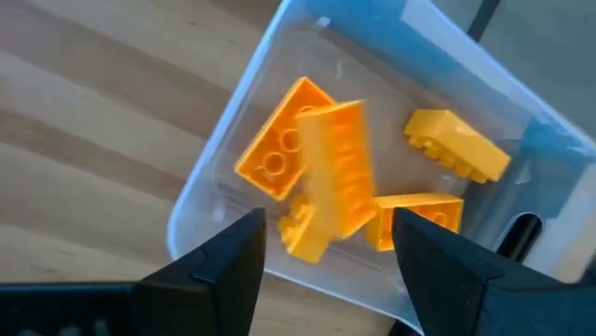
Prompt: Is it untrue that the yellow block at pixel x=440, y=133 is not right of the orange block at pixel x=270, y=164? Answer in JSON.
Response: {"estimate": "yes"}

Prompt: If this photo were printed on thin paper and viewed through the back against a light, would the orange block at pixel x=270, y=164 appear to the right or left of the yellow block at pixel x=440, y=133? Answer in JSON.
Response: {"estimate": "right"}

